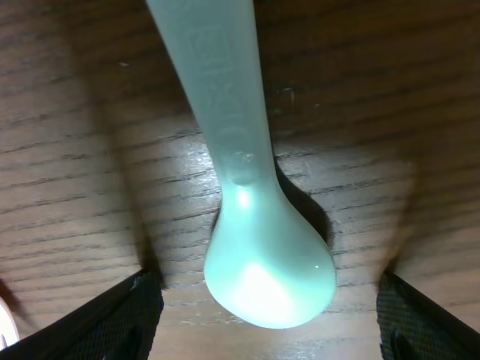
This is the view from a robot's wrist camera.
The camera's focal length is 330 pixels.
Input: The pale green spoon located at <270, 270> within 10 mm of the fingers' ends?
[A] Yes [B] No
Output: B
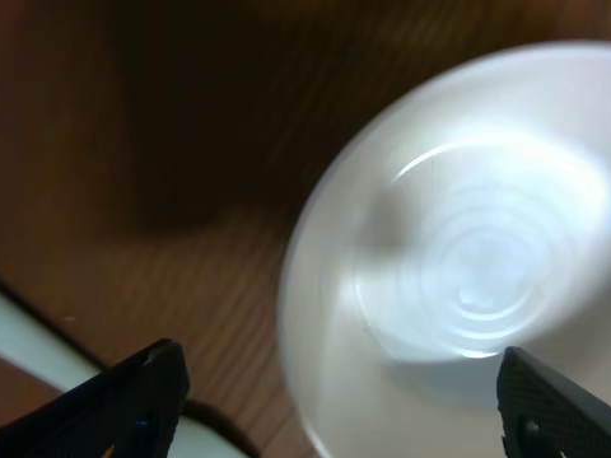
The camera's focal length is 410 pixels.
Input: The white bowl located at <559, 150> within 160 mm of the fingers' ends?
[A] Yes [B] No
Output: A
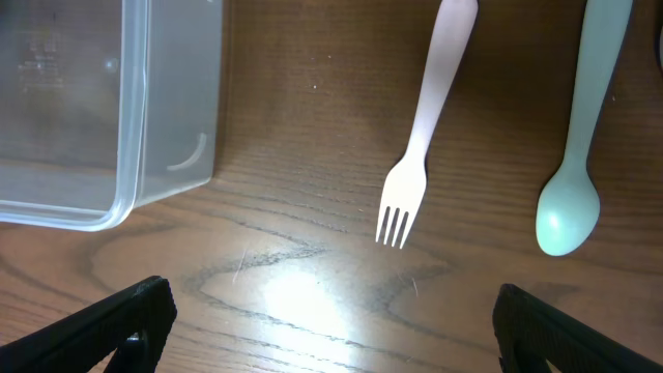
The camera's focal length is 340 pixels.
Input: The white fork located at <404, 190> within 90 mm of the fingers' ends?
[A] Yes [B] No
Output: B
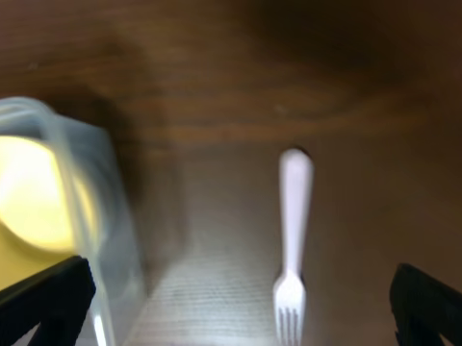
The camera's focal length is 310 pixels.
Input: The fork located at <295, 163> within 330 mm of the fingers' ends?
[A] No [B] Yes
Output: B
